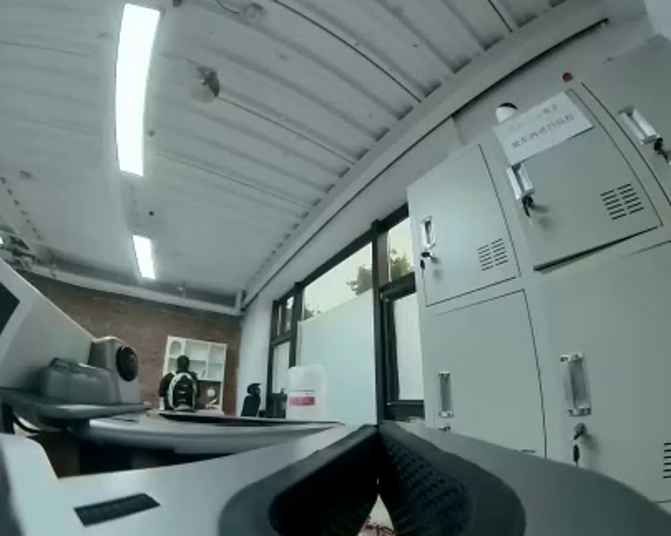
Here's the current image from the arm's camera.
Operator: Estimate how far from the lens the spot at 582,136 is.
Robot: roughly 0.35 m
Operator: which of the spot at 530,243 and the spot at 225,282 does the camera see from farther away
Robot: the spot at 225,282
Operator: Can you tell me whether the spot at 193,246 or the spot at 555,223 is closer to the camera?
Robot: the spot at 555,223
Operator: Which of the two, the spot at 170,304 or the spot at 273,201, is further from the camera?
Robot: the spot at 170,304
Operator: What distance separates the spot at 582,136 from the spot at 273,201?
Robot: roughly 2.51 m
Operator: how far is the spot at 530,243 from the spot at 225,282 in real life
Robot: roughly 4.68 m
